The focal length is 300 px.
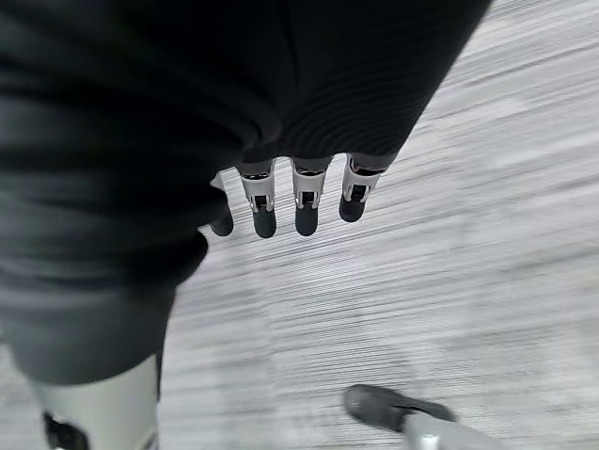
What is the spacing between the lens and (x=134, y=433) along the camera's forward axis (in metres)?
0.07

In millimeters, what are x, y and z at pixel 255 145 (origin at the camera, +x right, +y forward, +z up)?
(-13, 88, 23)

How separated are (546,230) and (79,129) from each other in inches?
27.39

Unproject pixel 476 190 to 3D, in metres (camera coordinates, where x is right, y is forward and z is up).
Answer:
(0.334, 0.588, 0.064)

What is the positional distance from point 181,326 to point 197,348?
0.07m

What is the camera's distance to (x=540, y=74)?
0.61 meters

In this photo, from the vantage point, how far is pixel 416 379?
0.55 meters

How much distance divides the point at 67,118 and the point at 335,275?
0.59 m

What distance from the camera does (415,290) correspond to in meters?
0.58

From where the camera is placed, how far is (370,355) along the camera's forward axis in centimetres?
57.3

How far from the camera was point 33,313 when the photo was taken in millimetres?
55

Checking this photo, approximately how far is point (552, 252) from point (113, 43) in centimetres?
69.4

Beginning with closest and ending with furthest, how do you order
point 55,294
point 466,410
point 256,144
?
point 55,294
point 256,144
point 466,410

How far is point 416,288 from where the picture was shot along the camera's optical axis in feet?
1.89

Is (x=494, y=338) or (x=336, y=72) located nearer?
(x=336, y=72)

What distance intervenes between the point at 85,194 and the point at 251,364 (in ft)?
2.15

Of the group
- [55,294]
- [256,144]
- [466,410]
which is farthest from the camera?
[466,410]

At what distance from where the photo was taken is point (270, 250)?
0.65 m

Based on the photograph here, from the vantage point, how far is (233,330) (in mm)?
645

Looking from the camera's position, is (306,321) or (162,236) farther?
(306,321)

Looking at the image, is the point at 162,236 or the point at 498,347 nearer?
the point at 162,236

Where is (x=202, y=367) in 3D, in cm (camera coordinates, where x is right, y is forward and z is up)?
(-22.0, 65.1, -32.4)

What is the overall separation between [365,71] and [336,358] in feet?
1.97
